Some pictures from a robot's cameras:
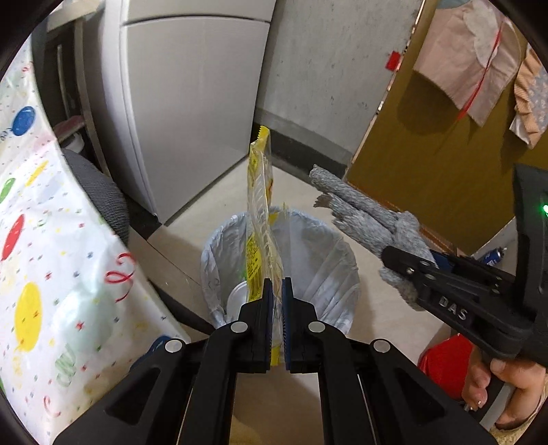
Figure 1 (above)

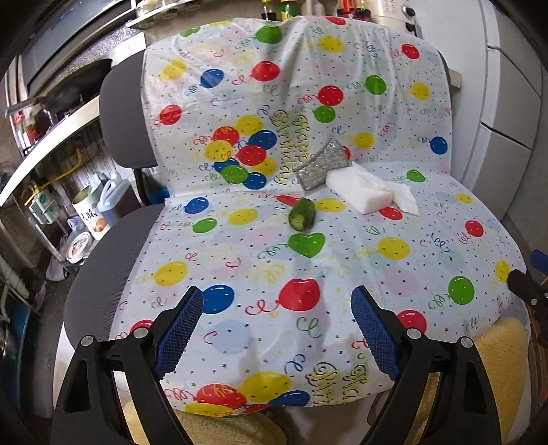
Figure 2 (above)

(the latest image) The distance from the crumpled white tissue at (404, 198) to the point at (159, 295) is 41.7cm.
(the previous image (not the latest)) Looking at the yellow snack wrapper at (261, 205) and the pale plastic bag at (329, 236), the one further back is the pale plastic bag.
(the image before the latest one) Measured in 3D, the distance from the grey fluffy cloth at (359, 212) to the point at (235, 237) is 26.7cm.
